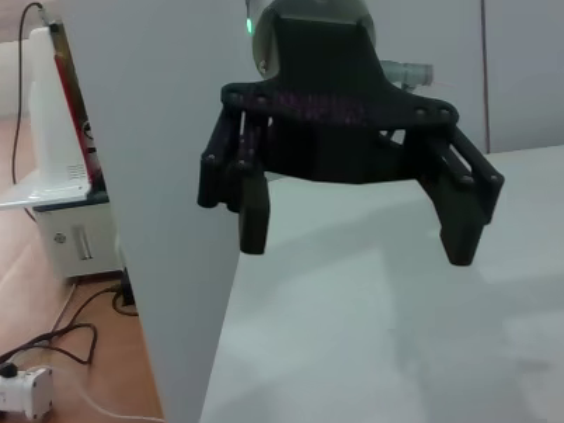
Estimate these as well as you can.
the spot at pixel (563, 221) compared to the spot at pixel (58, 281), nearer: The spot at pixel (563, 221).
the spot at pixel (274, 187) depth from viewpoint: 0.785 meters.
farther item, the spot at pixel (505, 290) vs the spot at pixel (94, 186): The spot at pixel (94, 186).
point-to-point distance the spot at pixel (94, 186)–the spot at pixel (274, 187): 1.560 meters.
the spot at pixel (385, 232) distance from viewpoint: 0.668 meters.
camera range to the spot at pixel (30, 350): 2.000 meters.
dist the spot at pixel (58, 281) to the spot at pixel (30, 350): 0.390 meters.
